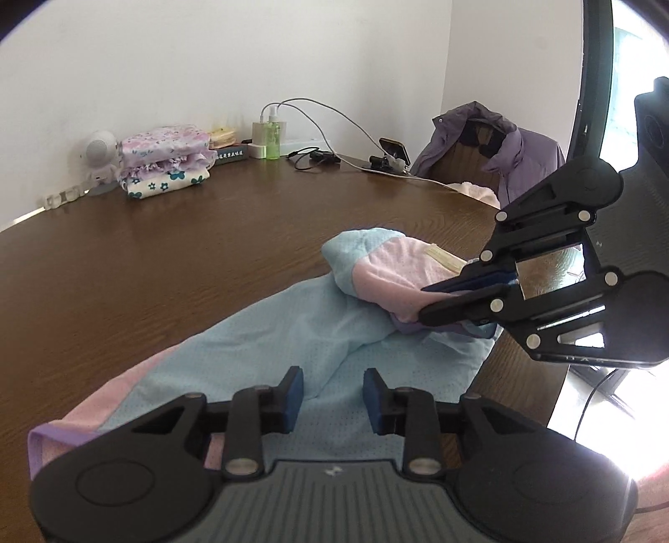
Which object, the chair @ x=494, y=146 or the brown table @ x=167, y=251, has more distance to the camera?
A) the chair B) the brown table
A
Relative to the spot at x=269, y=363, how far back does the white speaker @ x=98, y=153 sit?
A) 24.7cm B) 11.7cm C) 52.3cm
A
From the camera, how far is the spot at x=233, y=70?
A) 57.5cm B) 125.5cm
A
